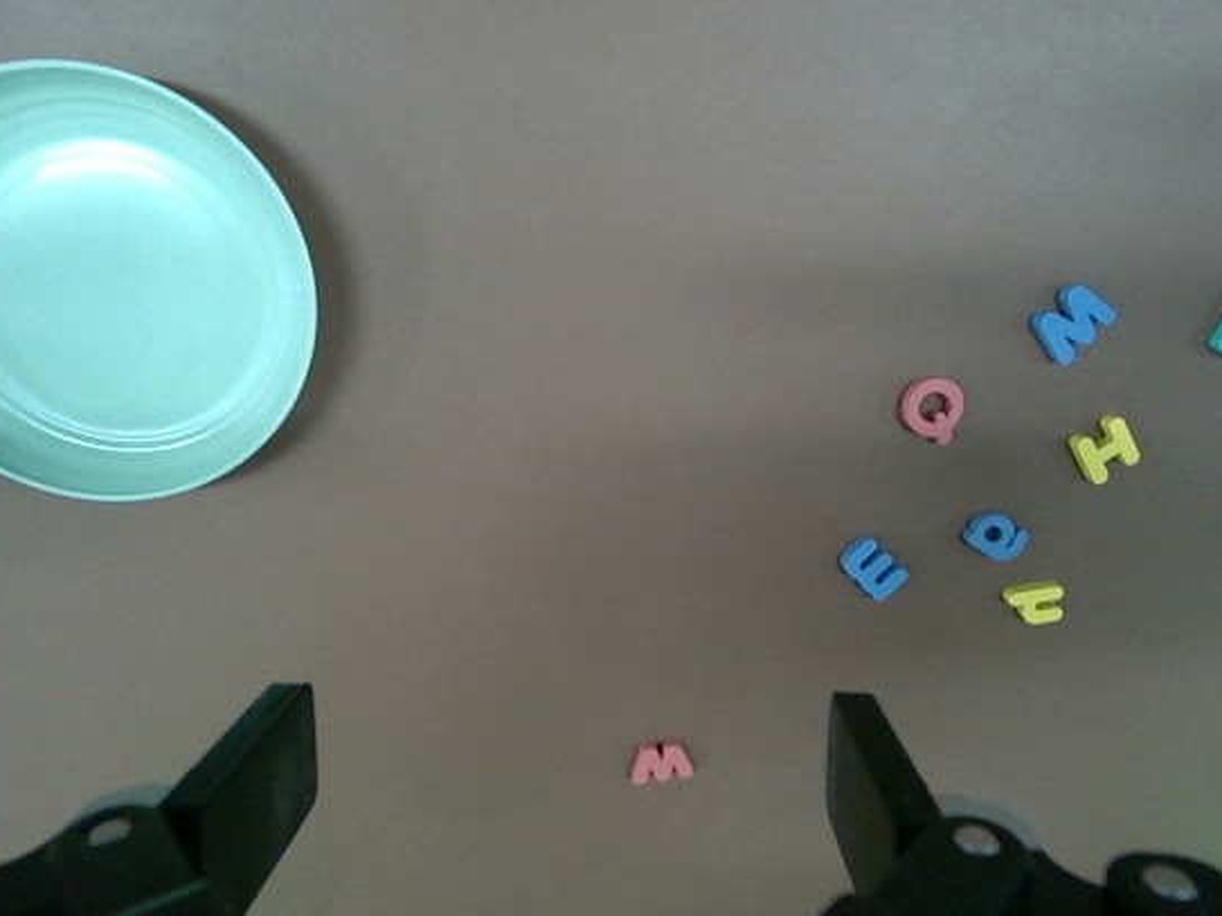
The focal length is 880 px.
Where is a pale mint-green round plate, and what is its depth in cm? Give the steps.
Pixel: (109, 286)
Edge pixels: (109, 68), (109, 498)
Size in pixels = 498 - 68 = 430 px
Actual size: about 19.6 cm
Depth = focal length * actual size / size in pixels = 880 * 19.6 / 430 = 40.1 cm
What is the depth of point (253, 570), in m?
0.463
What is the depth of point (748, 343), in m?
0.454
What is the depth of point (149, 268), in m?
0.409
